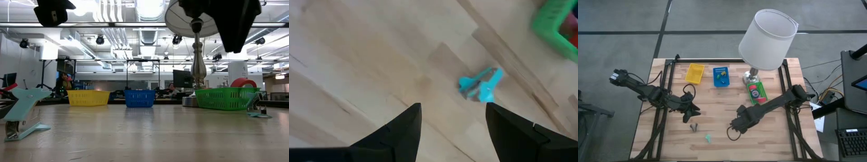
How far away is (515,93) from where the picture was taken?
24.6 centimetres

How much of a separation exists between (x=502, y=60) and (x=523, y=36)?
1.67 inches

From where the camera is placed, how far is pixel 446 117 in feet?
0.79

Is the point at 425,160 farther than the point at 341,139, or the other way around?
the point at 425,160

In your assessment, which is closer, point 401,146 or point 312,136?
point 401,146

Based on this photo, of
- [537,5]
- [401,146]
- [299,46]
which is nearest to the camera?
[401,146]

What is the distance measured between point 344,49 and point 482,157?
253mm

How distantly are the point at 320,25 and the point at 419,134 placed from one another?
166 mm

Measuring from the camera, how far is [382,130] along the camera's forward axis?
70 millimetres

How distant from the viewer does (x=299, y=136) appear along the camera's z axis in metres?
0.22

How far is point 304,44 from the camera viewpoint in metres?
0.19

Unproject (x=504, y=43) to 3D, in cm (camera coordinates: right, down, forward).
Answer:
(9.3, -4.9, 21.9)

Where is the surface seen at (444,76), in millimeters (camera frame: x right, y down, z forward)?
(14, -6, 220)

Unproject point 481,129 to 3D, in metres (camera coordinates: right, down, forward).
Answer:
(0.073, 0.075, 0.257)

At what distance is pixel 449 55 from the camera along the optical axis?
213mm

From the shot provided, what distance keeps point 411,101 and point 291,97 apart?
0.14m

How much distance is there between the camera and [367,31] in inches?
7.55

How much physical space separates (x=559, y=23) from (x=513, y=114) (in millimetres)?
138

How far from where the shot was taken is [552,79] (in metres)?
0.25

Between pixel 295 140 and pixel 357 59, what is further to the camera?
pixel 295 140

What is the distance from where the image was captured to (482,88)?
0.19 m

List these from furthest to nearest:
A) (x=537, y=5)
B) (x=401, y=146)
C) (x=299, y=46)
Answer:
1. (x=537, y=5)
2. (x=299, y=46)
3. (x=401, y=146)

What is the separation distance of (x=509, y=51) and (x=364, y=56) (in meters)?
0.18
